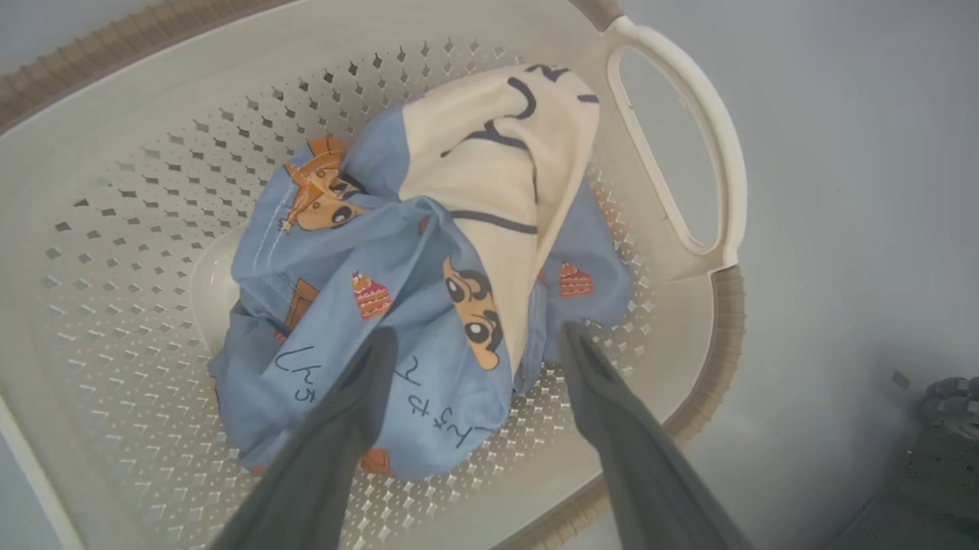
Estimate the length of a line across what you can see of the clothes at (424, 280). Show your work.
Actual size: about 22.0 cm
Edges: (229, 323), (611, 240)
Size in pixels = sqrt((611 - 229)^2 + (323 - 240)^2) = 391 px
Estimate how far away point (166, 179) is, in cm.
18.3
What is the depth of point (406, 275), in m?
0.144
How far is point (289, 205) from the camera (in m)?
0.151
